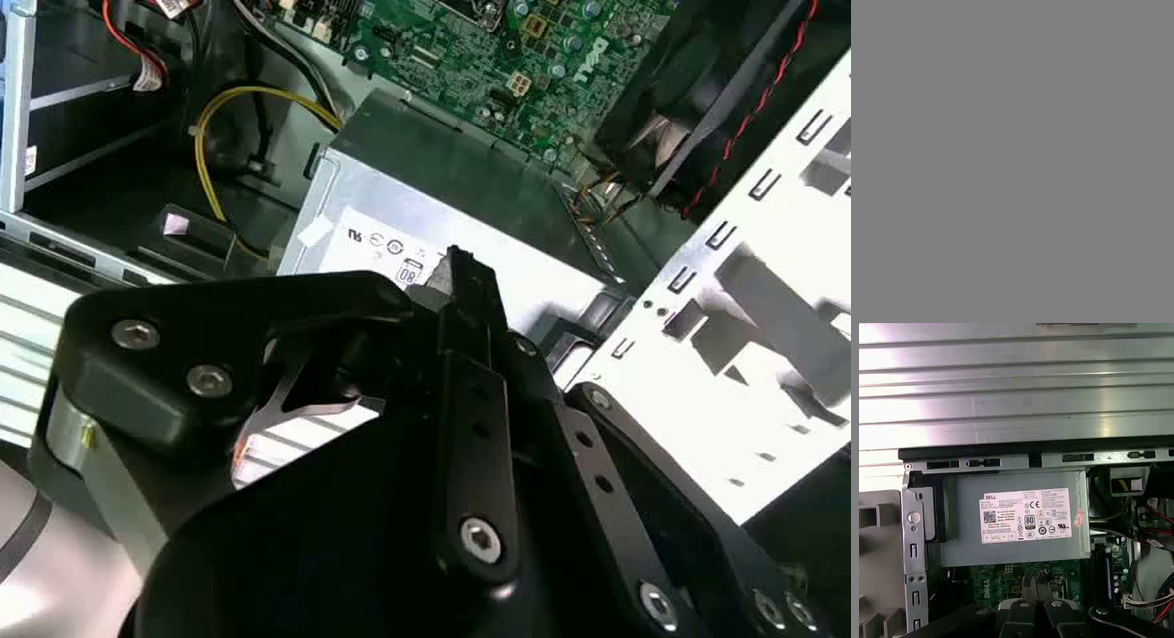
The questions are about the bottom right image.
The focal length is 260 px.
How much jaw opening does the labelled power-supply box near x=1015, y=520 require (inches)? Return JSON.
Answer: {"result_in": 3.0}
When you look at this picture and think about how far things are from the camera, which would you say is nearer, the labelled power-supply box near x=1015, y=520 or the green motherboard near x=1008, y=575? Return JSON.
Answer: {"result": "labelled power-supply box"}
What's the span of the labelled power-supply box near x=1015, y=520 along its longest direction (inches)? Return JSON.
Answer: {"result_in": 4.8}
